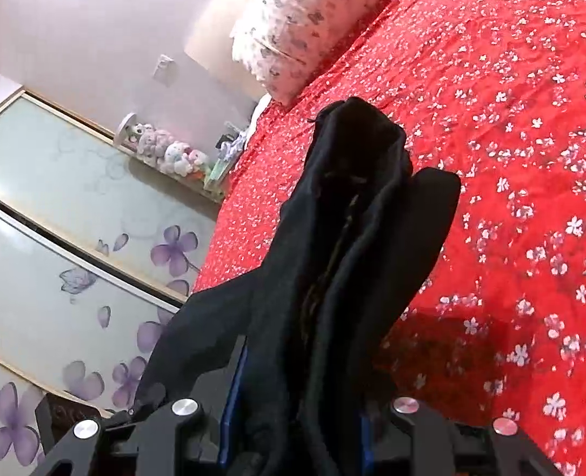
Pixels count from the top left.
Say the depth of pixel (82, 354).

That's 1394 millimeters.

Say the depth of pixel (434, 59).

That's 355 millimeters.

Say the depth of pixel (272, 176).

That's 758 millimeters.

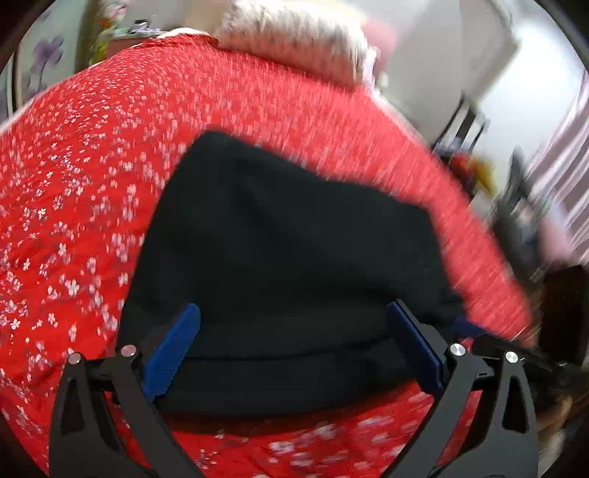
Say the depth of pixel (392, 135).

That's 676 millimeters.

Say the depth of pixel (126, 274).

That's 126 millimeters.

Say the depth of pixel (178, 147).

That's 227 millimeters.

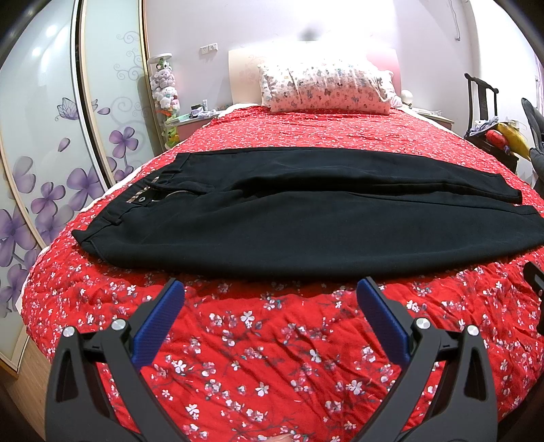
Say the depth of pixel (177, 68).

That's 1445 millimeters.

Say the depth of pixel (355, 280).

That's 153 millimeters.

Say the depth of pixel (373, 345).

That's 112 millimeters.

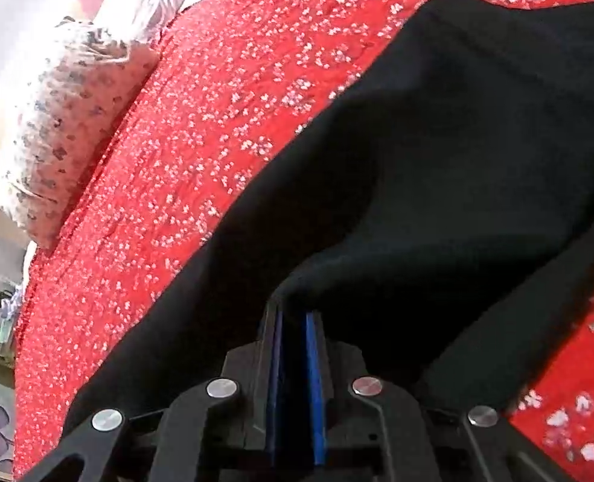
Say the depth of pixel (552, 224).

That's 100 millimeters.

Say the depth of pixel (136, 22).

That's 1139 millimeters.

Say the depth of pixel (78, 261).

That's 663 millimeters.

